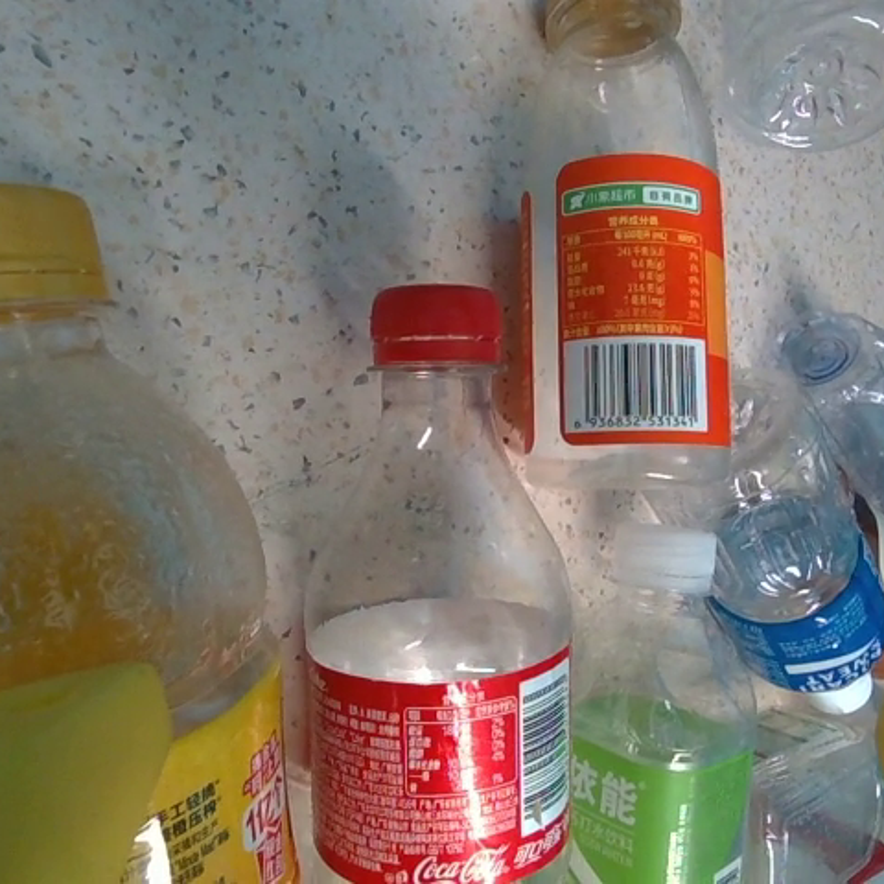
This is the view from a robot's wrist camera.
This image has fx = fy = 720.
(1) Need to align with the yellow-labelled bottle located at (91, 538): what's my horizontal and vertical correction?
A: right 0.059 m, then up 0.016 m
B: left 0.059 m, then up 0.016 m
Solution: B
(2) What's the forward offset of the yellow-labelled bottle located at (91, 538) from the fingertips along the tool axis?
Solution: 0.013 m.
